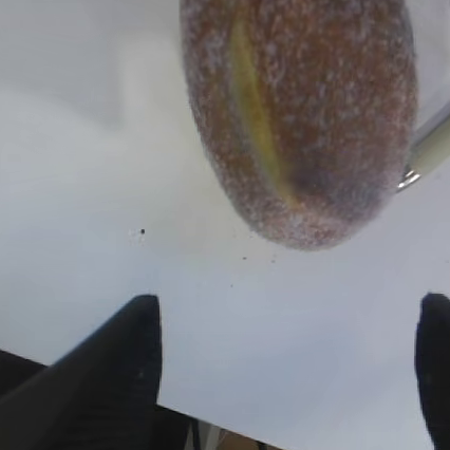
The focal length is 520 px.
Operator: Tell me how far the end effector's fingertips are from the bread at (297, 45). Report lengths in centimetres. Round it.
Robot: 7 cm.
